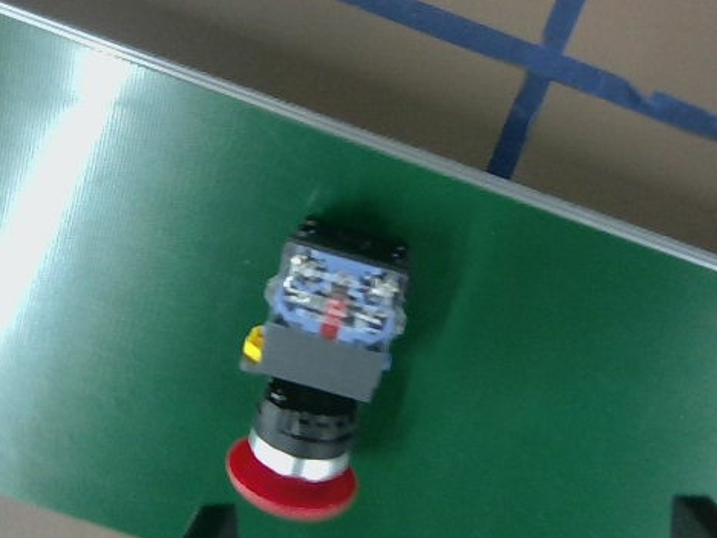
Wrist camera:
1. What's the straight distance from the spot at pixel (680, 376) over to the spot at pixel (532, 503) in centimetres?
I get 6.2 centimeters.
2. I'd like the distance from the camera to the spot at pixel (320, 190). I need it in centimetres.
I'd estimate 20.9 centimeters.
3. Is the spot at pixel (135, 345) less than 55 centimeters from the camera?
yep
4. Is it the spot at pixel (324, 334) or the spot at pixel (532, 503) that's farther from the camera?
The spot at pixel (532, 503) is the more distant one.
5. What's the range from the camera to the spot at pixel (124, 259) in centimetres?
Its depth is about 21.9 centimeters.
6. From the camera, how far is the spot at pixel (417, 442) in centimetres?
Approximately 22.6 centimeters.
